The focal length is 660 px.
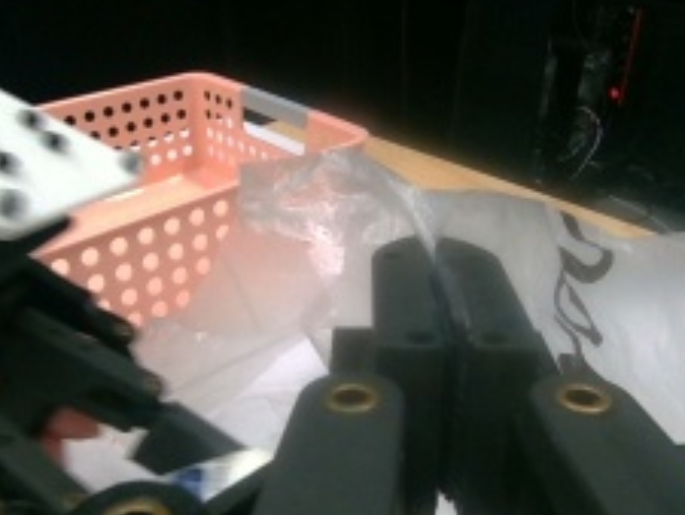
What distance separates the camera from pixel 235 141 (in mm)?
534

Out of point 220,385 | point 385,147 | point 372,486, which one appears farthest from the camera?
point 385,147

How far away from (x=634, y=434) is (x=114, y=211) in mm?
490

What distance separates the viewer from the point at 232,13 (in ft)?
4.883

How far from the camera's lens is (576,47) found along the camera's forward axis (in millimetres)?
1776

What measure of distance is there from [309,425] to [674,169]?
1.957m

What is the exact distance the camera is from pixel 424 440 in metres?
0.080

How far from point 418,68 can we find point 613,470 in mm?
1552

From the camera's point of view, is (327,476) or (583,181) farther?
(583,181)

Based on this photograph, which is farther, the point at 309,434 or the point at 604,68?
the point at 604,68

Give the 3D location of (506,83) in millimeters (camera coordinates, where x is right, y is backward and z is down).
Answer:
(401, -1595, -421)

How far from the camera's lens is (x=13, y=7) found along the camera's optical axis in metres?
1.107

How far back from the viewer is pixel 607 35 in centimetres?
183.7

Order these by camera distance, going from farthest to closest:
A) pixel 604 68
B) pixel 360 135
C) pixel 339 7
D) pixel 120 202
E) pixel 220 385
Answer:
pixel 604 68
pixel 339 7
pixel 120 202
pixel 360 135
pixel 220 385

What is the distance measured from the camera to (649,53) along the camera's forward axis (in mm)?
1800

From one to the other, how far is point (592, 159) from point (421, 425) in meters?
1.941

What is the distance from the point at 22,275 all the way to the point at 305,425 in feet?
0.503

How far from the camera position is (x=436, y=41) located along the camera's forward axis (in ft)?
4.939

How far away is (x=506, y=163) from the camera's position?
1.713 metres

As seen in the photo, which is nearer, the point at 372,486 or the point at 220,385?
the point at 372,486

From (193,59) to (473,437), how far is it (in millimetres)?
1484

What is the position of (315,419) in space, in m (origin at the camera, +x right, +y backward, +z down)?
(-0.003, -0.069, 0.017)

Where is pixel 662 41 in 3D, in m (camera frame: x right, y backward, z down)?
(0.869, -1.760, -0.587)
